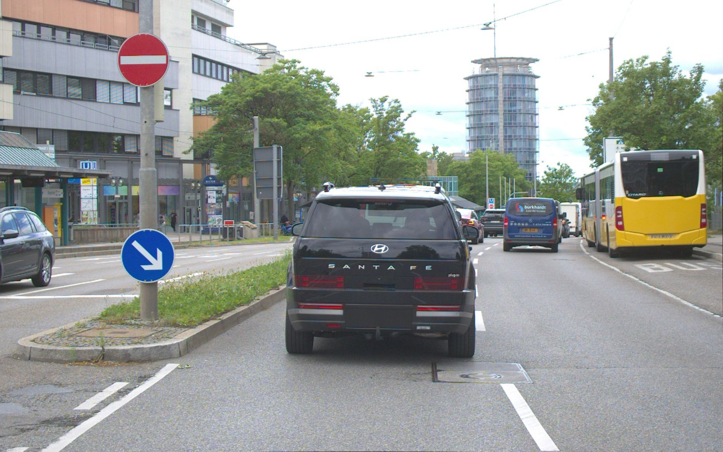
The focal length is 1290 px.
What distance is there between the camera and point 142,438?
8.45m

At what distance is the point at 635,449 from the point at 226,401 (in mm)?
3324

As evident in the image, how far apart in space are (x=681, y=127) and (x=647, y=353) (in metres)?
40.0

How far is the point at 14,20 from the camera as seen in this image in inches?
3070

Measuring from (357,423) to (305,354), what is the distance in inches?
117

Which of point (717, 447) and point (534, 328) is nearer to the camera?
point (717, 447)

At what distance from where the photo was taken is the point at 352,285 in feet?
38.4

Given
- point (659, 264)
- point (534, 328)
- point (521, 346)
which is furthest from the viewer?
point (659, 264)

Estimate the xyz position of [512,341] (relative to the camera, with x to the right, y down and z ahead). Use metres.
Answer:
(1.76, 1.37, 14.85)

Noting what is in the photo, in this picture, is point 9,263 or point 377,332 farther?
point 9,263

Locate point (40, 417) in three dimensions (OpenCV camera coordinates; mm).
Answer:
(-2302, 1406, 9318)

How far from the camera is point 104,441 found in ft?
27.5

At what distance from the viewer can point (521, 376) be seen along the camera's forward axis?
11.8m

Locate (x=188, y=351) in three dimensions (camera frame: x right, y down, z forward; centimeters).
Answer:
(-168, 126, 1264)

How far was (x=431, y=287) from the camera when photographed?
38.2ft

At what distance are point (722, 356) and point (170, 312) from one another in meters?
6.14

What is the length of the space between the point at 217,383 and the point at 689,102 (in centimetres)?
4668

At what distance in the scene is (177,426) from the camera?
8891mm

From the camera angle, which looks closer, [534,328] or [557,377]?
[557,377]

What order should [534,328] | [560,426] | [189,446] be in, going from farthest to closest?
[534,328] > [560,426] > [189,446]

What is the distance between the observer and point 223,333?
14428mm

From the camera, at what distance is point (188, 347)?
12680mm

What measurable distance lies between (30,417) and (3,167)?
38212 mm
